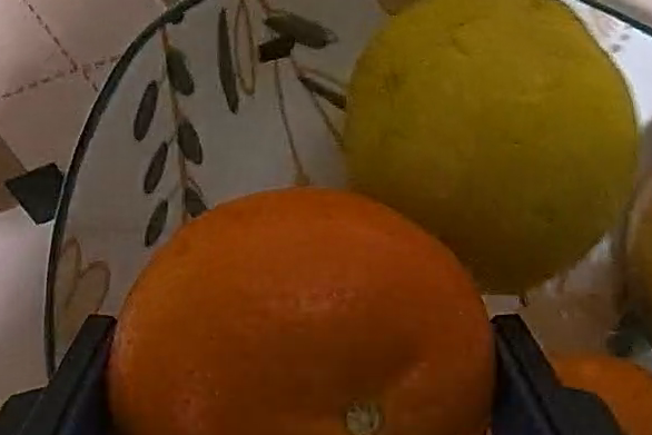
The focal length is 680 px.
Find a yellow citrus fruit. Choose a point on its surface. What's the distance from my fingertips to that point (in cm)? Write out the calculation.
Where the fingertips would meet: at (298, 323), depth ≈ 13.1 cm
Yellow citrus fruit: at (490, 120), depth ≈ 11.5 cm
Ahead = object depth − fingertip depth = 11.5 − 13.1 = -1.6 cm
Right of the fingertips ≈ 3.3 cm
Down from the fingertips ≈ -3.9 cm
Straight-line distance = √(ahead² + right² + down²) = √((-1.6)² + 3.3² + (-3.9)²) = 5.4 cm
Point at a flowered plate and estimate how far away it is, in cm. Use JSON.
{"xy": [224, 100], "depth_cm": 14.5}
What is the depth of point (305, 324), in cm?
8.2
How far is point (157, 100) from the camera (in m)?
0.134
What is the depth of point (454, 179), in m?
0.116
